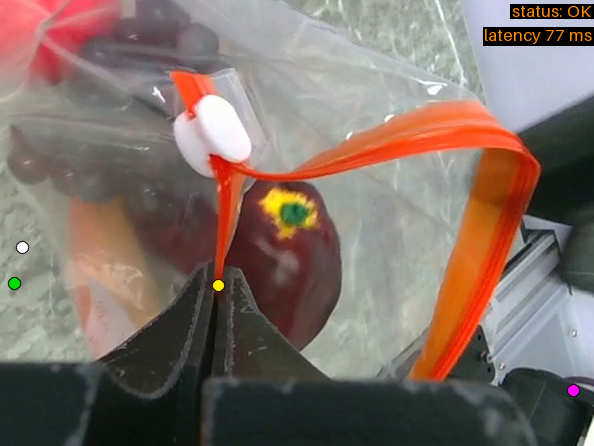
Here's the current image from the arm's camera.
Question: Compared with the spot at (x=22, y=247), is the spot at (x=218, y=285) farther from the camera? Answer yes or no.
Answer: no

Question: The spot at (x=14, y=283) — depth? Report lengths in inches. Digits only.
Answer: 11.8

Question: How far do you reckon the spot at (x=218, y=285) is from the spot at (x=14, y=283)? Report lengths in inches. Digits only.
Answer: 9.1

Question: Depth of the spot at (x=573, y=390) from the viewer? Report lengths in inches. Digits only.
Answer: 16.5

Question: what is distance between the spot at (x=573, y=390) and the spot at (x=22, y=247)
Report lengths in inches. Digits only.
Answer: 16.1

